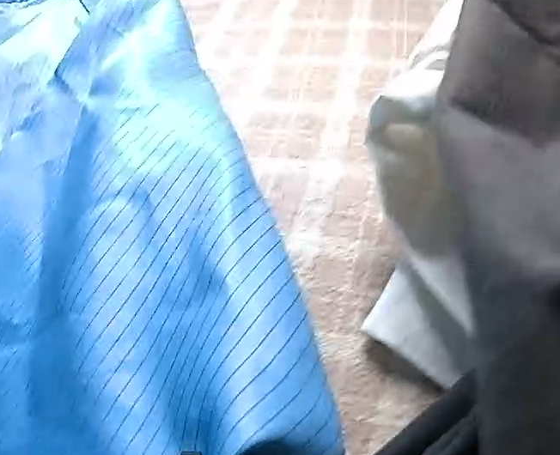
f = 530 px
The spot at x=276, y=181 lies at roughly 19.7 centimetres from the camera.
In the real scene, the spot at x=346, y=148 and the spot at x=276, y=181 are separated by 3.0 centimetres, point to point.
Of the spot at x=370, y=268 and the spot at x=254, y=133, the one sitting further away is the spot at x=254, y=133.
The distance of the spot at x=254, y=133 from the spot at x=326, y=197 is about 4.6 centimetres.
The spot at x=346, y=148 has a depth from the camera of 20.0 centimetres.
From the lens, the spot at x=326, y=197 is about 18.9 centimetres away.
